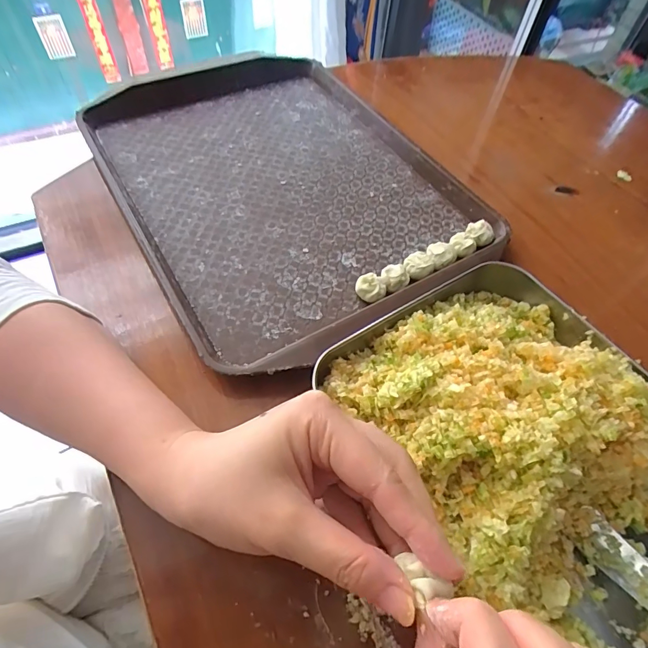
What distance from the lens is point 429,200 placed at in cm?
43.1

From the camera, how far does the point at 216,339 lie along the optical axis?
12.70 inches

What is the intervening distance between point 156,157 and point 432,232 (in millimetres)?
297

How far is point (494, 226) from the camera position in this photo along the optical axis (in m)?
0.389

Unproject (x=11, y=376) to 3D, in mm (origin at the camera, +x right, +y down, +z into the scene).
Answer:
(-174, 29, 233)

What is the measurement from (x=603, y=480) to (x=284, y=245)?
0.952 feet

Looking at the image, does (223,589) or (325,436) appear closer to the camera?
(325,436)

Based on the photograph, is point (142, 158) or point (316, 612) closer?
point (316, 612)

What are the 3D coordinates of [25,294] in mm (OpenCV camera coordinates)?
(-190, -19, 265)

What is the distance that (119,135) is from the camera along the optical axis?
45.9 cm

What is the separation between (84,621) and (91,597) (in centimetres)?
2.5

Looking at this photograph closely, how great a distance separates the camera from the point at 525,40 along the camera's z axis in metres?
0.798

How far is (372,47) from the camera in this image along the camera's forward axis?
3.920 feet

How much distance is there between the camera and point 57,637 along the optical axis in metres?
0.321

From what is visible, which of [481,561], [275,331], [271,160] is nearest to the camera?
[481,561]

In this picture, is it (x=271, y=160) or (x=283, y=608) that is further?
(x=271, y=160)

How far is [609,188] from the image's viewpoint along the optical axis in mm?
473

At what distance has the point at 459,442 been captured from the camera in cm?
22.5

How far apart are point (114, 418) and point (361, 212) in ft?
0.957

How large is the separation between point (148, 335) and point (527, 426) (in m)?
0.274

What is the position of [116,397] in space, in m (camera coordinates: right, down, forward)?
(-0.113, 0.040, 0.226)

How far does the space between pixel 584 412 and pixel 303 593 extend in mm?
186

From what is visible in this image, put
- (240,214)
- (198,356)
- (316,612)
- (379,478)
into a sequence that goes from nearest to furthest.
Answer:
(379,478), (316,612), (198,356), (240,214)
